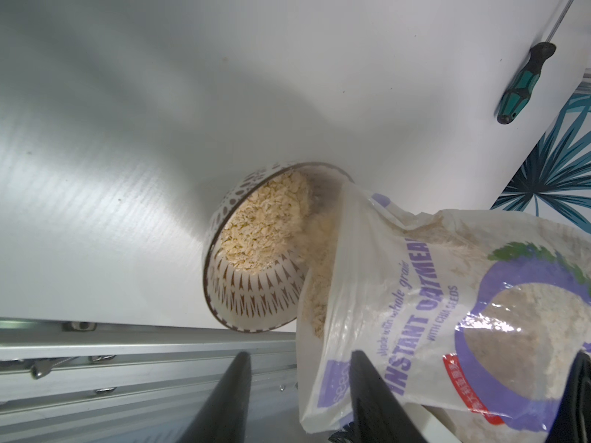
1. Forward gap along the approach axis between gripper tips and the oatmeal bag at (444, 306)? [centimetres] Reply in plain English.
Only counting the approach direction, the oatmeal bag at (444, 306) is forward of the fingertip plane by 2.7 centimetres.
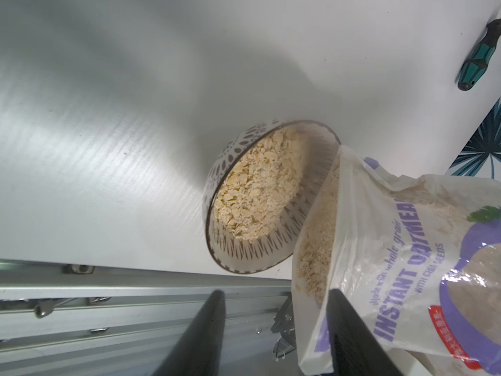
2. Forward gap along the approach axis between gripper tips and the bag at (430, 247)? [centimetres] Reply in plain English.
Only counting the approach direction, the bag at (430, 247) is forward of the fingertip plane by 3.3 centimetres.
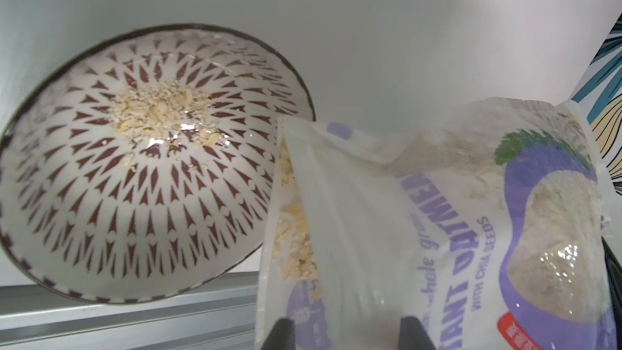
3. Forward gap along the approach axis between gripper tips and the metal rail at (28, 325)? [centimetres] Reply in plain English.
Only counting the approach direction, the metal rail at (28, 325) is forward of the fingertip plane by 6.0 centimetres.
